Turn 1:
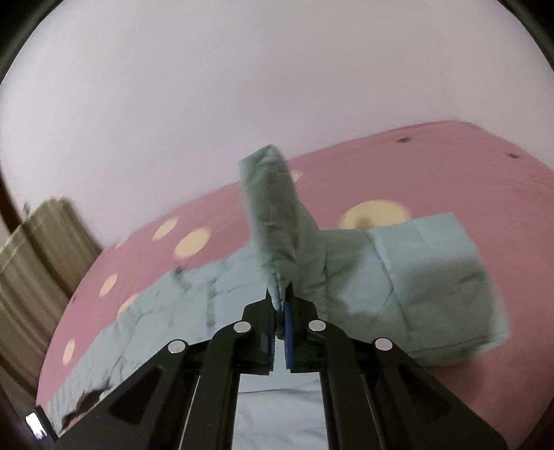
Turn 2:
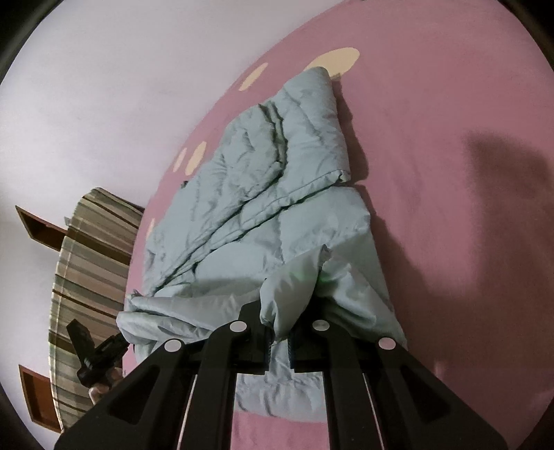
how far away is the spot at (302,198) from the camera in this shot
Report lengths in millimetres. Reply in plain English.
Roughly 156 millimeters from the viewpoint.

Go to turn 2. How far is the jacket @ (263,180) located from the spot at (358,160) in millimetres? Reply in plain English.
approx 83 millimeters

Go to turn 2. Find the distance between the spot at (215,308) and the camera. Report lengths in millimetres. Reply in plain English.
The depth is 153 millimeters.

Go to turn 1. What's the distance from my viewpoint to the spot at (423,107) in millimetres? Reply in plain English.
Estimated at 547 millimeters.

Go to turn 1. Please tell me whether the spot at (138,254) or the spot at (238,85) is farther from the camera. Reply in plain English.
I think the spot at (138,254).

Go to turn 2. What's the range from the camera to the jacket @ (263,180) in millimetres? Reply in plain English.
About 182 millimeters.

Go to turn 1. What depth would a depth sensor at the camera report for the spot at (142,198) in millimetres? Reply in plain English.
About 761 millimeters.

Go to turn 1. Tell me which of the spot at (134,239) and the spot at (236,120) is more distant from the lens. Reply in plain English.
The more distant is the spot at (134,239).

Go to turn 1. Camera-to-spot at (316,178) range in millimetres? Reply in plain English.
I'd estimate 532 millimeters.

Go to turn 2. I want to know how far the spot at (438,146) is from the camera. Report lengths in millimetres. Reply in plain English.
Somewhere near 106 millimeters.

